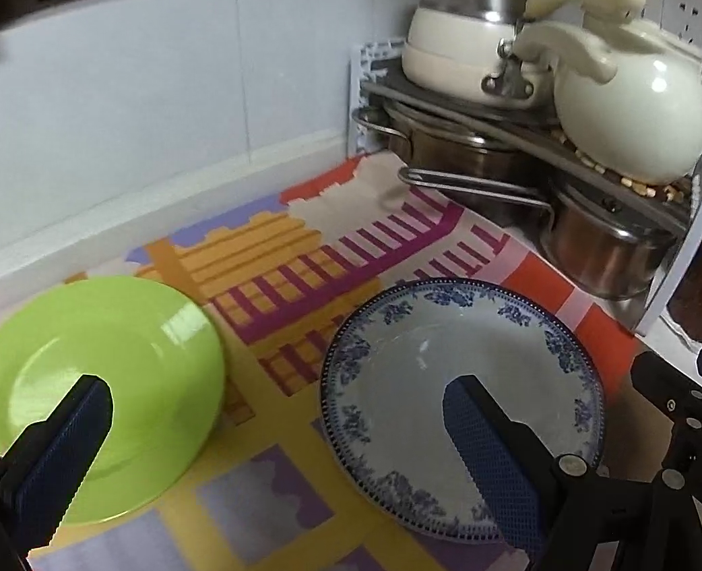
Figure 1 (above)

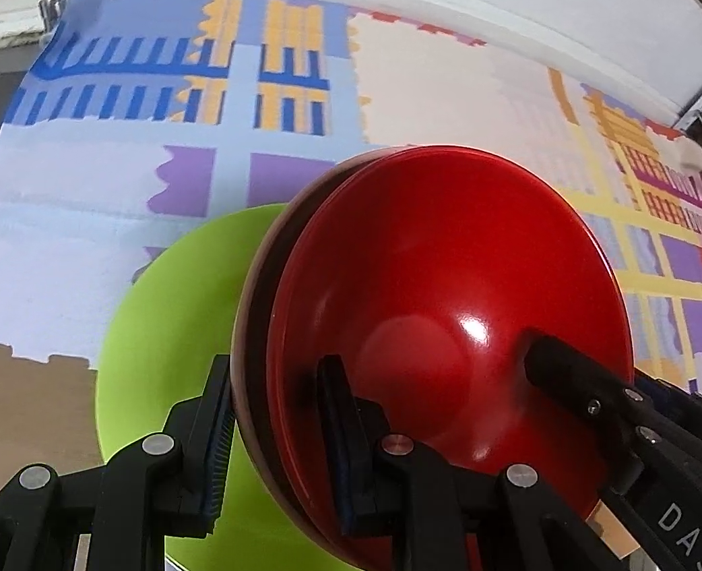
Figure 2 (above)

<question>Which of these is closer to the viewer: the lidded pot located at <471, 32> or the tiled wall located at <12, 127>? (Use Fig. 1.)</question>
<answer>That's the tiled wall.</answer>
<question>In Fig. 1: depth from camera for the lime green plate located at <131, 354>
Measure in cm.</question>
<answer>Maybe 27.1 cm.</answer>
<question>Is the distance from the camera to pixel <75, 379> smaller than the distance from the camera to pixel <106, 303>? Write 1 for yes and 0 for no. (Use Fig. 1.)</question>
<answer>1</answer>
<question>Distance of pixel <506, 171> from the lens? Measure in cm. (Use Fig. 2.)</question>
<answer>It's 12.3 cm away.</answer>
